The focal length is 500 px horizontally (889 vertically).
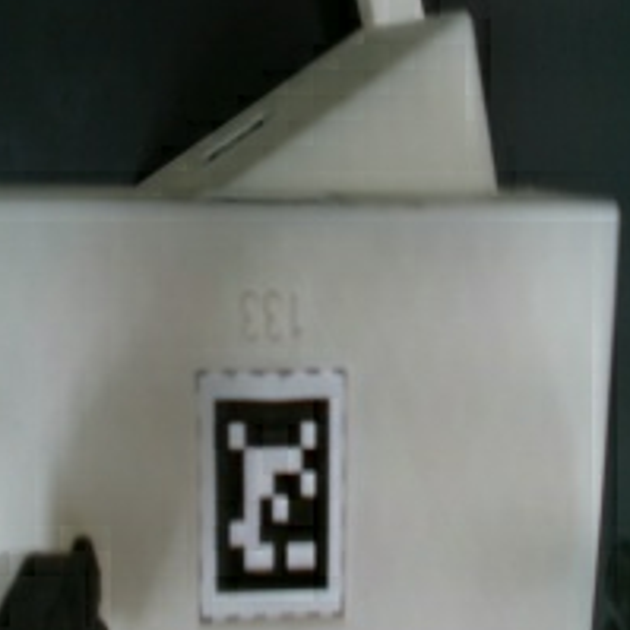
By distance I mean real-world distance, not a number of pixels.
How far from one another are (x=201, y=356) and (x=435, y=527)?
0.046 m

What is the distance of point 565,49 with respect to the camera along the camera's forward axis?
251mm

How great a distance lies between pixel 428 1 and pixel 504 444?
0.178m

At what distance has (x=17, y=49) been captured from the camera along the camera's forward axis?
0.227 metres

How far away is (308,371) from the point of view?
87 millimetres

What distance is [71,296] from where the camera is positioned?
8.1cm

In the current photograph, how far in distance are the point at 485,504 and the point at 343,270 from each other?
0.037 meters

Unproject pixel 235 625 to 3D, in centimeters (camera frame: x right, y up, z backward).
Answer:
(-1.5, -3.2, -9.3)

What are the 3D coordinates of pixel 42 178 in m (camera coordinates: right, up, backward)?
(-0.127, 0.036, -0.236)

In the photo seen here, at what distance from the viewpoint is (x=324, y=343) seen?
86 millimetres

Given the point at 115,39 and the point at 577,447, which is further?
the point at 115,39

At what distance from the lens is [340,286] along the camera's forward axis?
8.5cm

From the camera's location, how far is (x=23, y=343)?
8.2 centimetres

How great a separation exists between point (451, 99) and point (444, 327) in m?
0.039

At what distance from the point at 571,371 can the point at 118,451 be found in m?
0.080

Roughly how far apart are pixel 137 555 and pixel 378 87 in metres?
0.073

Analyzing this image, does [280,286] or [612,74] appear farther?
[612,74]

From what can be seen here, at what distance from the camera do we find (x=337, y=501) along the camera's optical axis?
9.1 centimetres

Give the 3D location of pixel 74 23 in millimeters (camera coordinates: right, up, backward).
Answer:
(-108, 74, -227)

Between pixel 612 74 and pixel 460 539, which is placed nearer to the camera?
pixel 460 539

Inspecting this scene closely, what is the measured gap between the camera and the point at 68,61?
229mm
